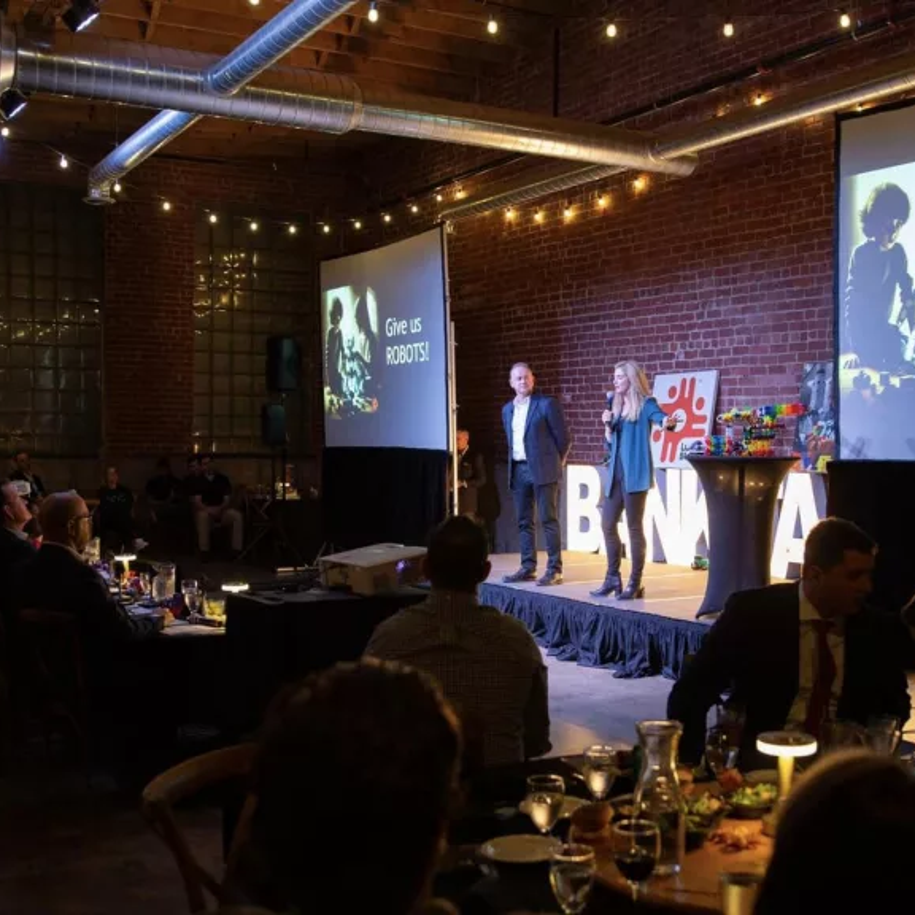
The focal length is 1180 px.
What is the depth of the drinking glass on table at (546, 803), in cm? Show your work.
Edge pixels: (551, 773), (541, 833)
Physical span ≈ 10.7 cm
Span in the image = √((551 − 541)² + (833 − 773)²) = 61 px
Distance = focal length × physical span / span in the image = 1180 × 10.7 / 61 = 207.0 cm
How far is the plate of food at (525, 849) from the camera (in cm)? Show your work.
Edge pixels: (480, 846), (561, 846)
Physical span ≈ 13.8 cm
Span in the image = 561 − 480 = 81 px
Distance = focal length × physical span / span in the image = 1180 × 13.8 / 81 = 201.0 cm
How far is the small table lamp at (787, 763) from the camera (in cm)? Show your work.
Edge pixels: (757, 737), (771, 834)
Physical span ≈ 19.0 cm
Span in the image = √((771 − 757)² + (834 − 737)²) = 98 px
Distance = focal length × physical span / span in the image = 1180 × 19.0 / 98 = 228.8 cm
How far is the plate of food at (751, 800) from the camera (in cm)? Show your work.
Edge pixels: (725, 802), (777, 798)
Physical span ≈ 9.9 cm
Span in the image = √((777 − 725)² + (802 − 798)²) = 52 px
Distance = focal length × physical span / span in the image = 1180 × 9.9 / 52 = 224.7 cm
